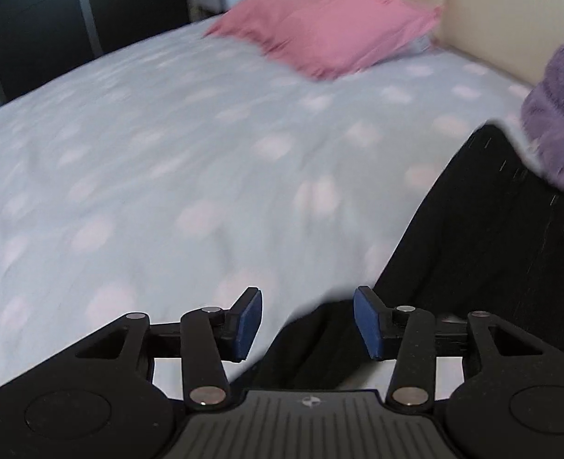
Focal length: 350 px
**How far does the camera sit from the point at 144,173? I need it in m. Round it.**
0.56 m

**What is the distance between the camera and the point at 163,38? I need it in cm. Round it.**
114 cm

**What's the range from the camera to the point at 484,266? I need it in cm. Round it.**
34 cm

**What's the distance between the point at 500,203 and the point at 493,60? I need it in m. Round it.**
0.65 m

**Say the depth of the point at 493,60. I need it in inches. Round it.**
30 in

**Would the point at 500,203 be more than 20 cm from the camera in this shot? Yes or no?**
yes

